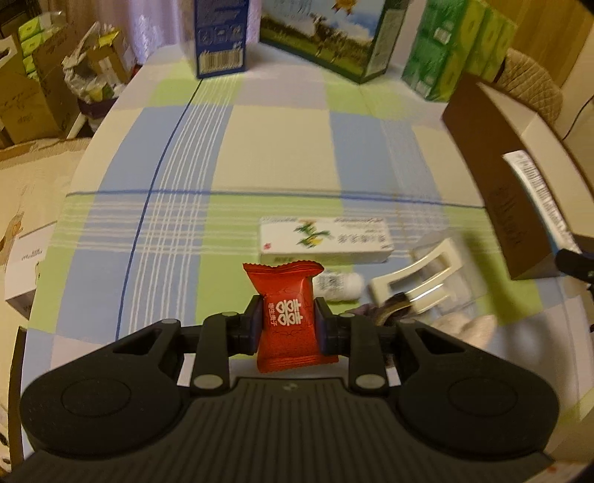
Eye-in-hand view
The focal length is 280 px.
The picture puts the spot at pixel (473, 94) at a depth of 343mm.
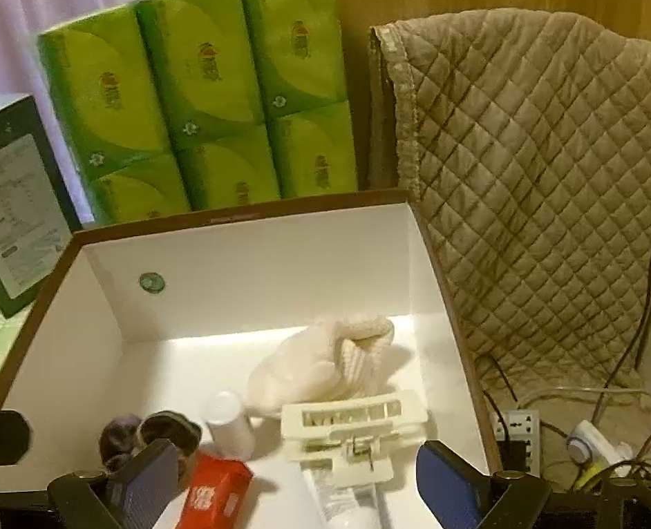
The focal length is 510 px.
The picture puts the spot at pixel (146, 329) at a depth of 412mm.
